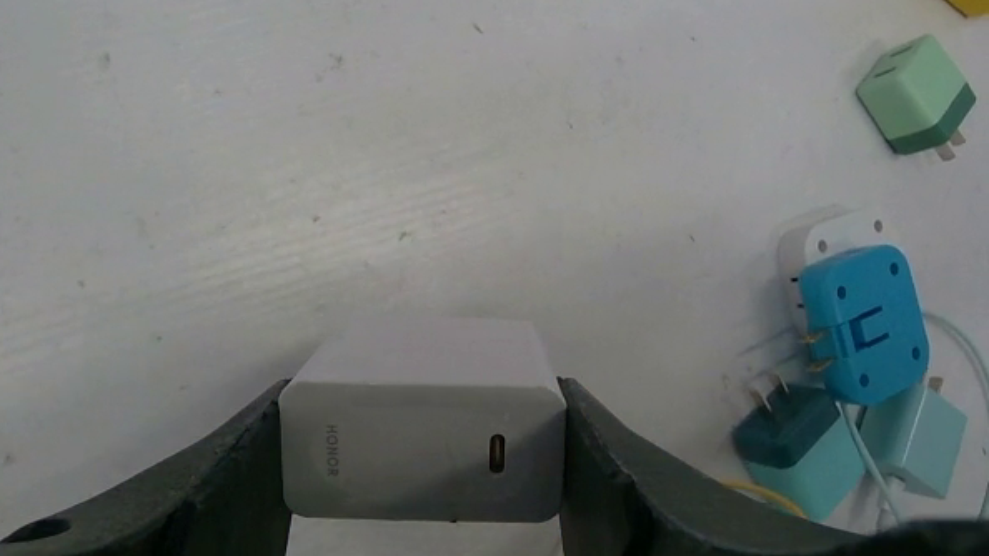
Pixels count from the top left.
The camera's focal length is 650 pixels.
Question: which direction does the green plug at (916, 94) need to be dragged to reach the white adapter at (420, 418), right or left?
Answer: left

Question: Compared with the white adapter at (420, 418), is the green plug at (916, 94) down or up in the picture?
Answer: up

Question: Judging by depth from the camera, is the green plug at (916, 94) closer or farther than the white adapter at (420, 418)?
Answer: farther

